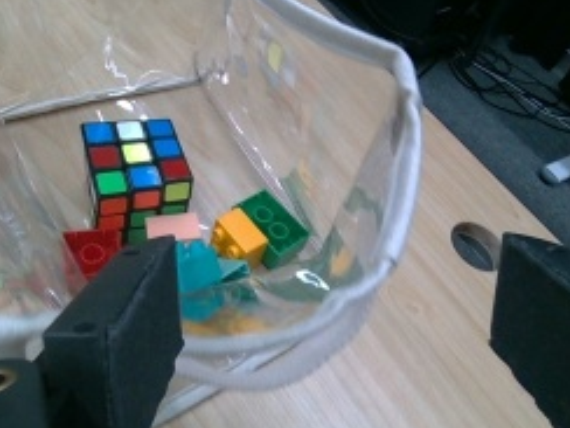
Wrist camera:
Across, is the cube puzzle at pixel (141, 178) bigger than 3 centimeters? yes
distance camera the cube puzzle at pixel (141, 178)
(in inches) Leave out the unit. 11.4
